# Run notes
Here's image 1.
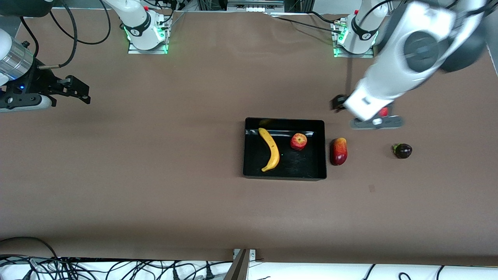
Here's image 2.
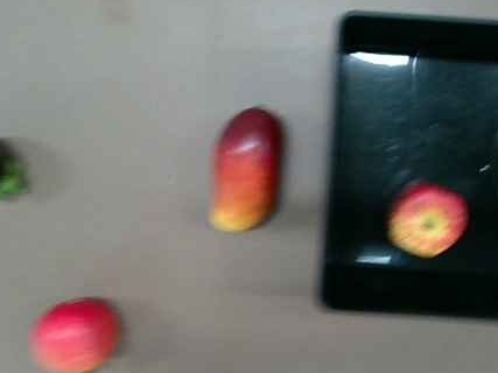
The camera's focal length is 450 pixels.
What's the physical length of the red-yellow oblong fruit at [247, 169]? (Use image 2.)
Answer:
roughly 12 cm
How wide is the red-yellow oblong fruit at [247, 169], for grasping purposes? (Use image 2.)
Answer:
roughly 6 cm
